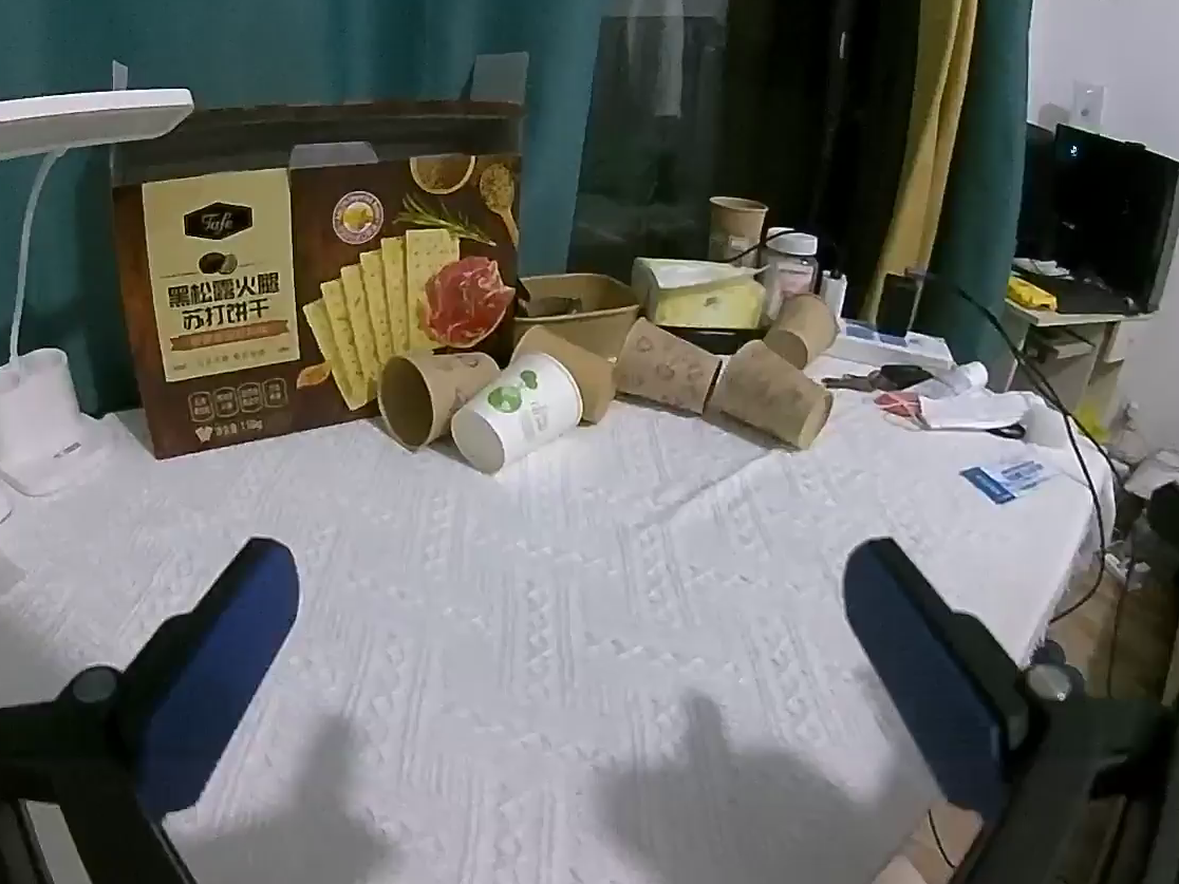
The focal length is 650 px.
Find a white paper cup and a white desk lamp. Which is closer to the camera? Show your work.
White paper cup: pixel (531, 403), depth ≈ 47.6 cm
White desk lamp: pixel (44, 443), depth ≈ 38.5 cm
Compare the depths: 38.5 < 47.6
Answer: white desk lamp
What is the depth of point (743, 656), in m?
0.33
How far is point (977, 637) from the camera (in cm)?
7.1
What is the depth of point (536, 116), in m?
0.61
